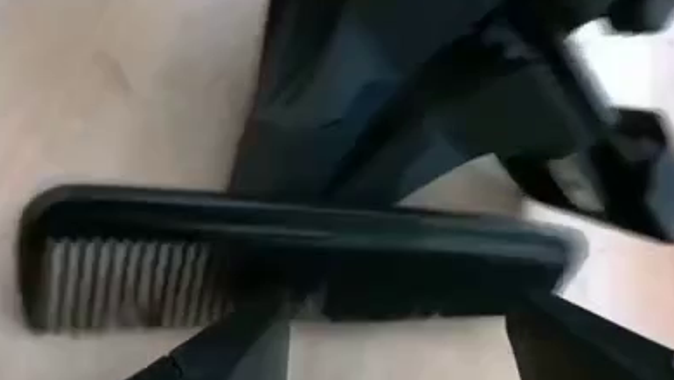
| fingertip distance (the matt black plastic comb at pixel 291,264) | 2.3 cm. |
